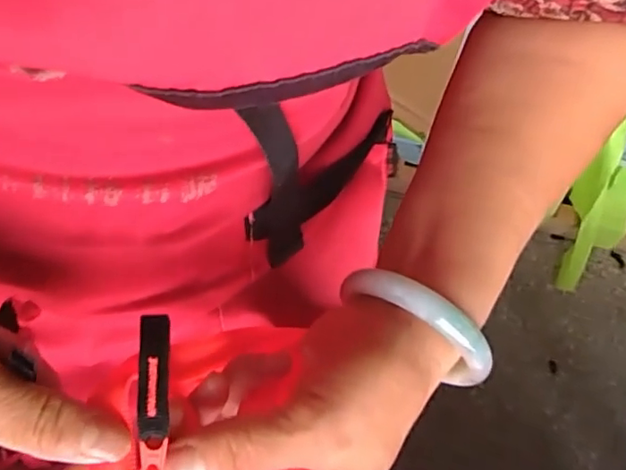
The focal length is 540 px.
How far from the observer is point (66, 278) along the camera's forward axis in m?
0.266

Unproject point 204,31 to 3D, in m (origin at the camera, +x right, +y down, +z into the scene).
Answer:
(-0.031, -0.058, 0.150)

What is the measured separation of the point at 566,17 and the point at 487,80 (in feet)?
0.141

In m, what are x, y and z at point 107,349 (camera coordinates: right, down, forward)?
(-0.128, 0.071, 0.322)

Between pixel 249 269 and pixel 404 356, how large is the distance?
123 mm

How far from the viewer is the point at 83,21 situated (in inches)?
5.22

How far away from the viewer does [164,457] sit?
19.2 cm

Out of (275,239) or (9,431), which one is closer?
(9,431)

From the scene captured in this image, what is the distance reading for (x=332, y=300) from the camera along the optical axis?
341 millimetres

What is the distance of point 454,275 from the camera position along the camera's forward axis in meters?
0.247

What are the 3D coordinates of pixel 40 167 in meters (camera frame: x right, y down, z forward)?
(-0.118, -0.029, 0.219)

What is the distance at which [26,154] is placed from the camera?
213 mm

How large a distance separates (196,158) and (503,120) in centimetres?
14.7

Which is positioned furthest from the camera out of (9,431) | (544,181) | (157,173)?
(544,181)

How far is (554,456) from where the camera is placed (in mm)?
1087

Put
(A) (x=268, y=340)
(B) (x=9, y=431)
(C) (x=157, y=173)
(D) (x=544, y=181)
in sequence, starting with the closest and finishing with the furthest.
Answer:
(B) (x=9, y=431) → (C) (x=157, y=173) → (D) (x=544, y=181) → (A) (x=268, y=340)

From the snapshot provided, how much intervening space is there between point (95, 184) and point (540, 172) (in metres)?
0.202

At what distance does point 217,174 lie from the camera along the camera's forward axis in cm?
25.3

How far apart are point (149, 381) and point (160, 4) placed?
13.2cm

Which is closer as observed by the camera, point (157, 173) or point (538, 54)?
point (157, 173)

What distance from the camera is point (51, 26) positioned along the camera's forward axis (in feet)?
0.428

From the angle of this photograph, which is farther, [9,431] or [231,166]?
[231,166]

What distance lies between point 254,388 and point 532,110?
0.600 ft
